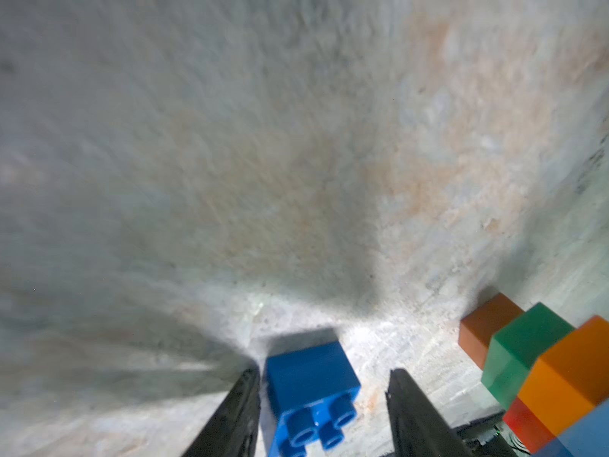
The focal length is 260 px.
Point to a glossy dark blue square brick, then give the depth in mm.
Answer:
(310,379), 89 mm

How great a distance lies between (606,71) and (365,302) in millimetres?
115

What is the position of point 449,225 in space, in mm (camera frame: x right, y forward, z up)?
(56, 94, 1)

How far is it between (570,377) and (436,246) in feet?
0.22

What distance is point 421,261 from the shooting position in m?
0.10

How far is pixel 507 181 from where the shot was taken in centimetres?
9.4

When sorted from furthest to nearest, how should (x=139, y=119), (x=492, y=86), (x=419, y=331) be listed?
(x=419, y=331) > (x=492, y=86) > (x=139, y=119)

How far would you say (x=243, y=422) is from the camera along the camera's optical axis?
74 mm

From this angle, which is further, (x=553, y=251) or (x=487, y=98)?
(x=553, y=251)

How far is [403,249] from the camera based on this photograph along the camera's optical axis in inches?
3.59

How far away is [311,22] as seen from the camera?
0.157ft

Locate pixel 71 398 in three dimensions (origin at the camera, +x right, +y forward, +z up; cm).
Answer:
(-6.1, 7.2, -4.2)

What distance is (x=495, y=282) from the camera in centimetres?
13.7

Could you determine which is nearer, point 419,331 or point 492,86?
point 492,86

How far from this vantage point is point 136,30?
4.1 centimetres

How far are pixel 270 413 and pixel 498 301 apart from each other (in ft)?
0.46

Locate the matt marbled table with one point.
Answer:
[318, 157]

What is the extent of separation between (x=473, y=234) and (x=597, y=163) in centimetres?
7.5

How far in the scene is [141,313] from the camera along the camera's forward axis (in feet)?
0.22
